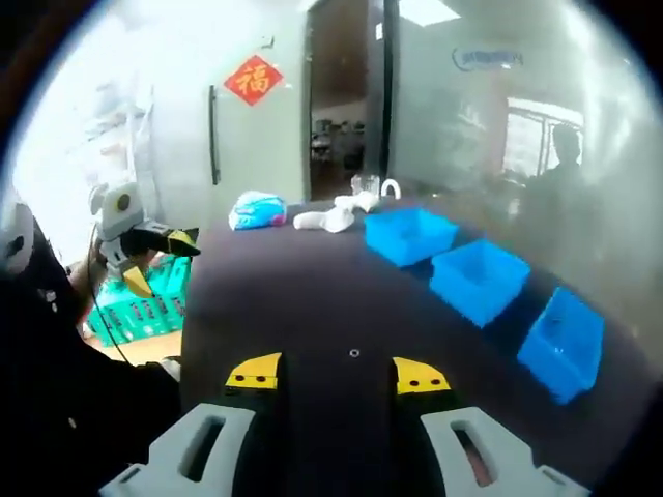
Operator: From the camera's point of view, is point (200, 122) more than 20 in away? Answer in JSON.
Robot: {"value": true}
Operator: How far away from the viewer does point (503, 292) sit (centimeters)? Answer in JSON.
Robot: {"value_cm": 22.7}
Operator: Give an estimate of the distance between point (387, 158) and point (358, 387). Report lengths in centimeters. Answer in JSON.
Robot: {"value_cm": 80.6}
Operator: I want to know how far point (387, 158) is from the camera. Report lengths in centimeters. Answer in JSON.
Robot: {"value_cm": 78.9}
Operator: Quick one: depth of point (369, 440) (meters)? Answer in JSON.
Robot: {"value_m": 0.133}
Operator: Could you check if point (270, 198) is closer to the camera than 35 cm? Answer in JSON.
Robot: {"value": false}
